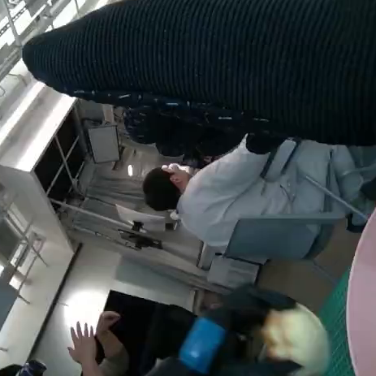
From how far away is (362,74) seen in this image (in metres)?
0.073

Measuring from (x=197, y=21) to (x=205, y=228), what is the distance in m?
1.244

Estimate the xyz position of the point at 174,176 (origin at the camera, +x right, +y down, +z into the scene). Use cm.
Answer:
(-5.9, -4.8, 138.0)

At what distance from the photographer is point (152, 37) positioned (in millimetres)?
82

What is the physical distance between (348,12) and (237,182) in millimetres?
1088

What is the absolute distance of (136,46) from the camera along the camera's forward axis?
0.083 m

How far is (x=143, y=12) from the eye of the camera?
8.4cm

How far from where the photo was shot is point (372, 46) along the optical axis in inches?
2.80

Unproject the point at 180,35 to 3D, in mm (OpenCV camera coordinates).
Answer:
(-2, -38, 80)

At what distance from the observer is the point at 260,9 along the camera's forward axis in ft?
0.252

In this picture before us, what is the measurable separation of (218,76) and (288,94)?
0.017 meters

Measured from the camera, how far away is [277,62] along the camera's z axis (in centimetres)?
7.6

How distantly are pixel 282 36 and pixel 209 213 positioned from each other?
1190mm

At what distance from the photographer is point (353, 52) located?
72 millimetres

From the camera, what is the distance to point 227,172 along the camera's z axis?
3.707 feet

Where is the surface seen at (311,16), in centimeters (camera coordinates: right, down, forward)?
(2.8, -3.8, 7.4)
